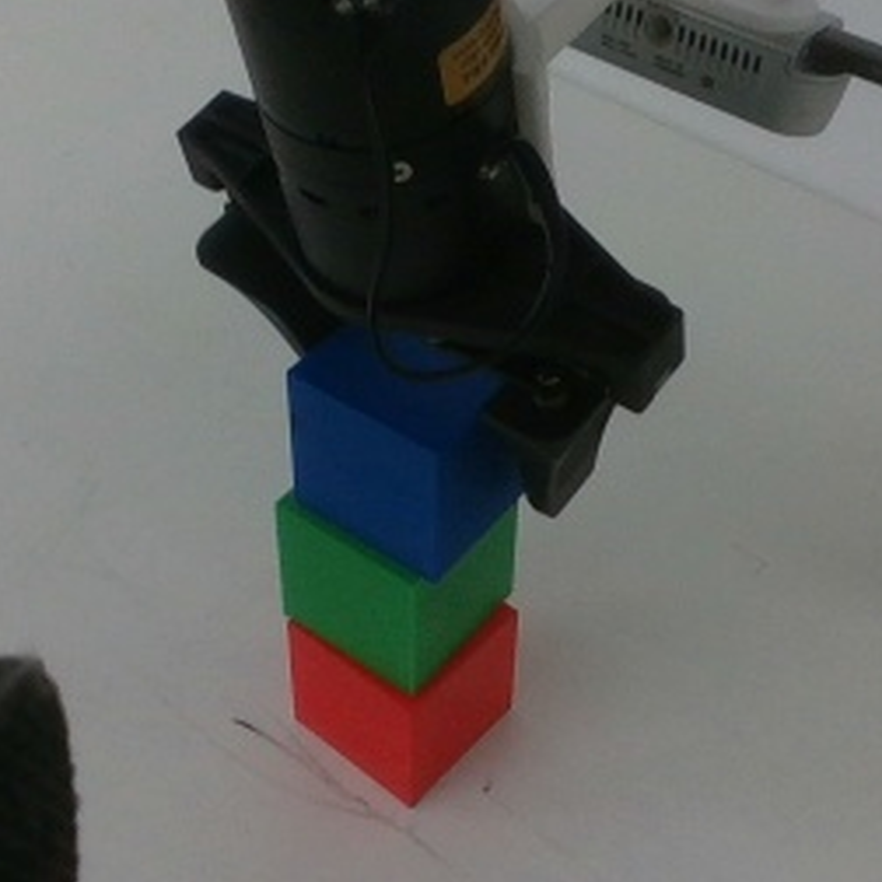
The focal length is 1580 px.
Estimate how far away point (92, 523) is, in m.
0.572
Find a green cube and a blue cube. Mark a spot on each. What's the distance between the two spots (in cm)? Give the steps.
Green cube: pixel (400, 621), depth ≈ 43.8 cm
Blue cube: pixel (400, 463), depth ≈ 39.7 cm
Offset in the image plane ≈ 4.7 cm
Depth offset = 43.8 - 39.7 = 4.1 cm
Straight-line distance = √(offset in the image plane² + depth offset²) = √(4.7² + 4.1²) = 6.2 cm
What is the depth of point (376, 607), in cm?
44.1
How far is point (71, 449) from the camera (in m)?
0.597
